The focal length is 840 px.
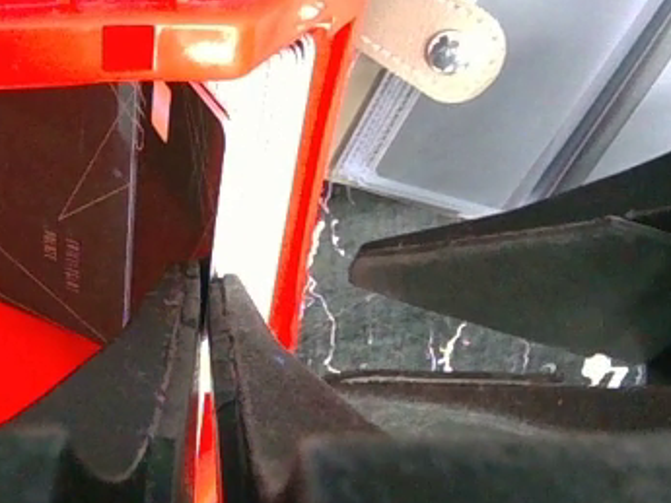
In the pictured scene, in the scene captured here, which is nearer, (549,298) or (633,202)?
(633,202)

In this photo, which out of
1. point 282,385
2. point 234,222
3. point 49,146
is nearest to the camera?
point 282,385

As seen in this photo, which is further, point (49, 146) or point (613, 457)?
point (49, 146)

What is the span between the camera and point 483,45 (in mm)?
185

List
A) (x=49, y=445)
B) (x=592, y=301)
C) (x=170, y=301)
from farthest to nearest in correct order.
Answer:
(x=592, y=301) > (x=170, y=301) > (x=49, y=445)

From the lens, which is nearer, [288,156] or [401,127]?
[288,156]

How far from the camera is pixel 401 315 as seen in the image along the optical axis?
278 mm

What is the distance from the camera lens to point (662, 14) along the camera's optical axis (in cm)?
22.6

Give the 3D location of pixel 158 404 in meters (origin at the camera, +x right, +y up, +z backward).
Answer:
(-0.019, -0.016, -0.087)

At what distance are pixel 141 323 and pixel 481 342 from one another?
0.663 ft

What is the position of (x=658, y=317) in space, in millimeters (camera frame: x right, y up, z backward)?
(73, -15, -206)

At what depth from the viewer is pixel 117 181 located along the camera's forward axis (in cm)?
17.8

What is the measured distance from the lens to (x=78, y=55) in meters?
0.109

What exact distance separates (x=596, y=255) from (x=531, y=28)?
59 millimetres

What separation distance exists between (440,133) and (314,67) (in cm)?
8.1

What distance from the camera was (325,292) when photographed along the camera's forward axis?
0.852ft

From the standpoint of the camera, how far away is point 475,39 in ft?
0.606

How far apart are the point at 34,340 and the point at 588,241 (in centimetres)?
13.1

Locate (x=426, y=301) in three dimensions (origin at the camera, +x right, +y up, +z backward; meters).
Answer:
(0.022, -0.012, -0.217)

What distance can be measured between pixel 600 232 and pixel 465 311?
0.146 feet

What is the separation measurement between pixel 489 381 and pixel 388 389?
2.1 cm

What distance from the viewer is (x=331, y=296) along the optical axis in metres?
0.261

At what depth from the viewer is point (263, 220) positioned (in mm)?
155
